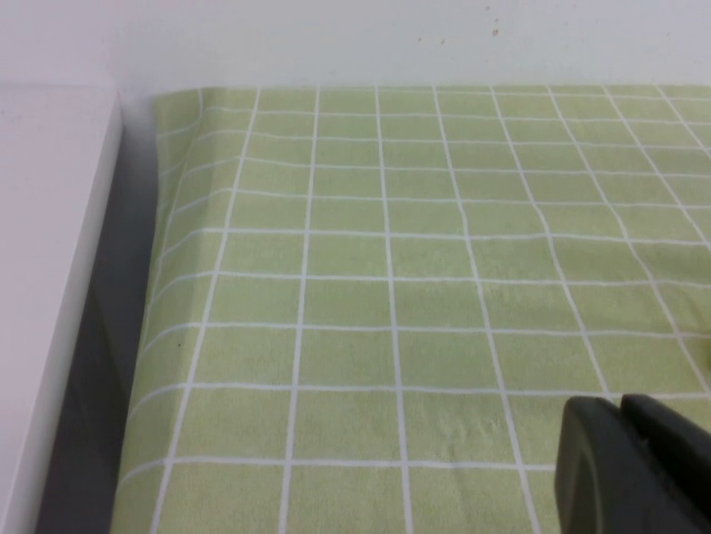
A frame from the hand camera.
**For this image, is the point at (323, 484) less than 5 in away from the camera?**
no

**For this image, is the point at (373, 198) less than 40 in away from the camera?**
yes

**For this image, is the point at (602, 362) less than 6.9 in away from the camera?**
no

**For this image, is the point at (33, 67) less than 9 in away from the camera?**
no

